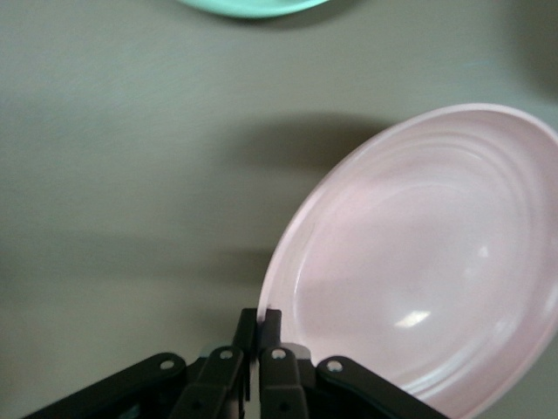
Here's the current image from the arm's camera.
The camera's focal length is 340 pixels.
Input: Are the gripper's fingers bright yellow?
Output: No, they're black.
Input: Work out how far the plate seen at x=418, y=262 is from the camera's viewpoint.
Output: 0.200 m.
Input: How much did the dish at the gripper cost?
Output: The photo can't show that.
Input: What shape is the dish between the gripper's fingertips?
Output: It is round, with a raised rim.
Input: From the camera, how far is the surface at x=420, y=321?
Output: 0.210 m.
